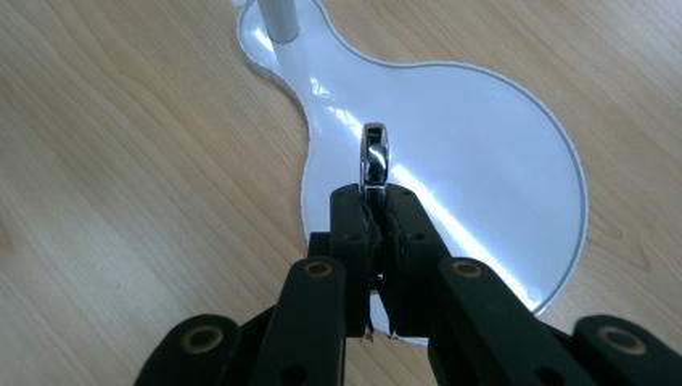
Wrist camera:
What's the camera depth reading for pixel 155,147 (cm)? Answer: About 22.4 centimeters
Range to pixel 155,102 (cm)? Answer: About 22.7 centimeters
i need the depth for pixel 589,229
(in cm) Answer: About 21.7 centimeters
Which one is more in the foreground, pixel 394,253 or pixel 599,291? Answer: Pixel 394,253
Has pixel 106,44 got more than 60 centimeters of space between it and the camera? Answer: No
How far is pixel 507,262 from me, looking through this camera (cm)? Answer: About 20.4 centimeters
